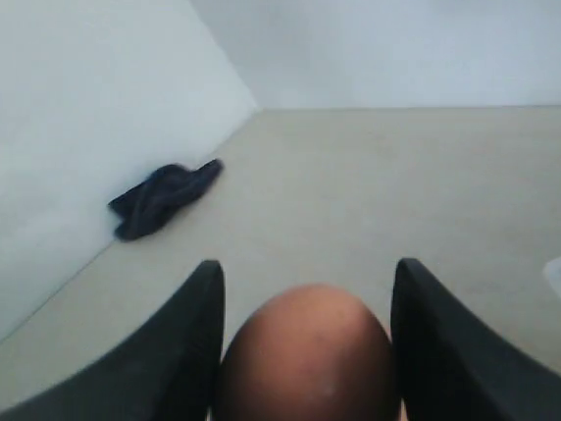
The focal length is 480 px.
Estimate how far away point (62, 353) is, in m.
0.62
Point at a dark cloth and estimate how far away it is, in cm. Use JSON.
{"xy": [162, 197], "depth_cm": 76.7}
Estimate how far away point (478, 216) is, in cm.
46.5
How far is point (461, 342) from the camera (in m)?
0.08
